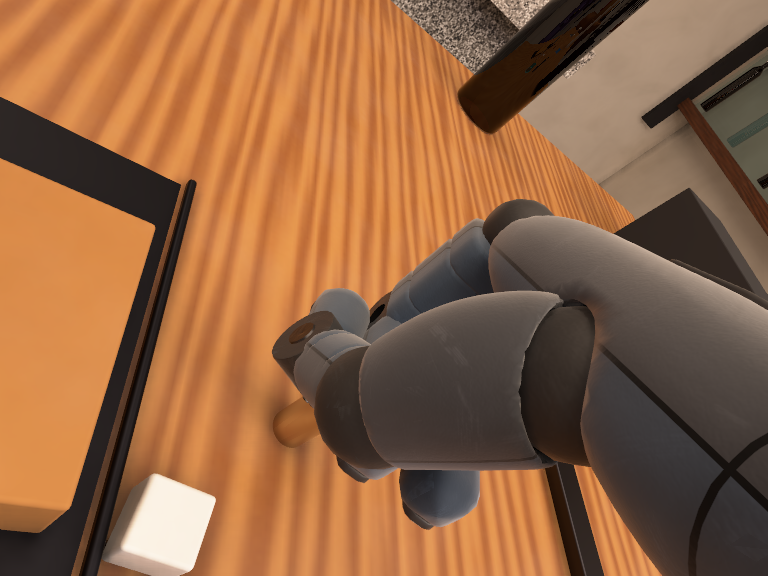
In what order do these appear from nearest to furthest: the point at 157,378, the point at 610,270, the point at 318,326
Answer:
the point at 610,270 → the point at 318,326 → the point at 157,378

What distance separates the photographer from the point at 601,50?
3.918 metres

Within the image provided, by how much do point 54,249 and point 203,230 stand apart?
104 mm

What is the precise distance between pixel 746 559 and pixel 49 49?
356 millimetres

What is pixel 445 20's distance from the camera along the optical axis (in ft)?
3.993

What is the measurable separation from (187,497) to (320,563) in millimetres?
80

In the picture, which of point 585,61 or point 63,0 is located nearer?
point 63,0

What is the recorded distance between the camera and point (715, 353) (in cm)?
5.4

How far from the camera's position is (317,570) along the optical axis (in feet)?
0.768

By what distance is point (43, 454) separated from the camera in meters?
0.156

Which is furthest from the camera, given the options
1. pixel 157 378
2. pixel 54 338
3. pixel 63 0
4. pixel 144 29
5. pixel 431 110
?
pixel 431 110

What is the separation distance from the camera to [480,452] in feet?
0.250

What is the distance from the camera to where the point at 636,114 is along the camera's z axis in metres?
4.387

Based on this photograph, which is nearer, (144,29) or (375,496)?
(375,496)

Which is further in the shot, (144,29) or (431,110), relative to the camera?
(431,110)

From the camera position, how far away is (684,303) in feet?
0.204

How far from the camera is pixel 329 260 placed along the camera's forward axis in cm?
35.1

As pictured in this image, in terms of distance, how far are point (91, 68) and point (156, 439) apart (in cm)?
21.8

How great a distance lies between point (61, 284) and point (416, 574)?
8.59 inches

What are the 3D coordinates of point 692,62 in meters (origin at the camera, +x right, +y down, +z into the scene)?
(2.422, -1.770, 4.035)

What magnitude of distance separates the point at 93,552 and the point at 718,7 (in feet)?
15.818

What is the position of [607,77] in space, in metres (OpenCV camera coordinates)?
(1.782, -1.679, 4.099)

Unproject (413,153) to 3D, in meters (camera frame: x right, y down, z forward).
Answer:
(0.030, -0.138, 0.527)
